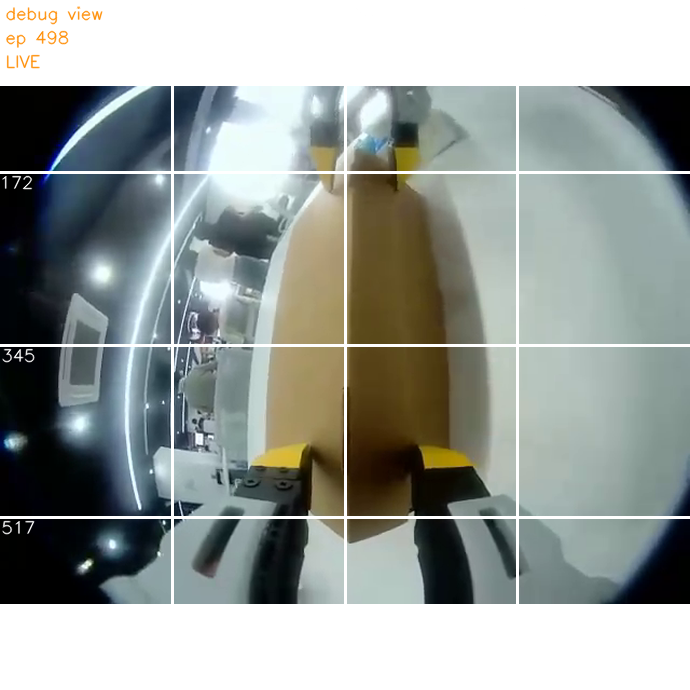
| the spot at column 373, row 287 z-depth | 12.4 cm. |
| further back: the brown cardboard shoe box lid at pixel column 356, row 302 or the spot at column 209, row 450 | The spot at column 209, row 450. |
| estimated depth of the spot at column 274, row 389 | 17.2 cm. |
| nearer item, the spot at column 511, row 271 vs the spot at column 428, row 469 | The spot at column 428, row 469. |
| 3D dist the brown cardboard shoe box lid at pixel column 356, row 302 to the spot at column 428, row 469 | 8.7 cm. |
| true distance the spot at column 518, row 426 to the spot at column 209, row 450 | 542.3 cm. |
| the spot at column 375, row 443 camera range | 10.3 cm. |
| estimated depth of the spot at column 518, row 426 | 11.1 cm. |
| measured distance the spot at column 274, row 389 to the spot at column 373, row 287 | 11.2 cm. |
